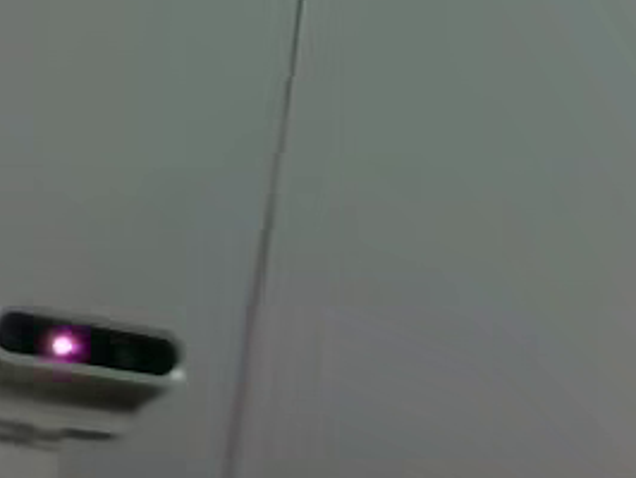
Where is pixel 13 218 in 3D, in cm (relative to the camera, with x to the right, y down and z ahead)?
(-16.4, -1.1, 78.8)

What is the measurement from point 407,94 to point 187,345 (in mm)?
196

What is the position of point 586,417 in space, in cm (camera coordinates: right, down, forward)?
(16.2, 10.7, 87.9)

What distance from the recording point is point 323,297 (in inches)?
32.91

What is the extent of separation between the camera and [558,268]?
0.879 metres

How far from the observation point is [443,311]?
2.808ft

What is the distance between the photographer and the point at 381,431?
0.842 meters

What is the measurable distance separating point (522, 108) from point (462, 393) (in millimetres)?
175

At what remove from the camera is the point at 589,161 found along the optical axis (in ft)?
2.912

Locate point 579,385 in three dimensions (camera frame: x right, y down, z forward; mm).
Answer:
(158, 88, 879)

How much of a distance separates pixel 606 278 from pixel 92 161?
0.320m

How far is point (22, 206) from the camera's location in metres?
0.789

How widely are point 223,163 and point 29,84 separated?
116mm

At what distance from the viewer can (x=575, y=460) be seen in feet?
2.873

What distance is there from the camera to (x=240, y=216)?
823 mm

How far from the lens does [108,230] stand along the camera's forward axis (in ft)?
2.632

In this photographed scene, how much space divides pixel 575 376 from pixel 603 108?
16.5 cm

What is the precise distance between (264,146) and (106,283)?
0.118 metres
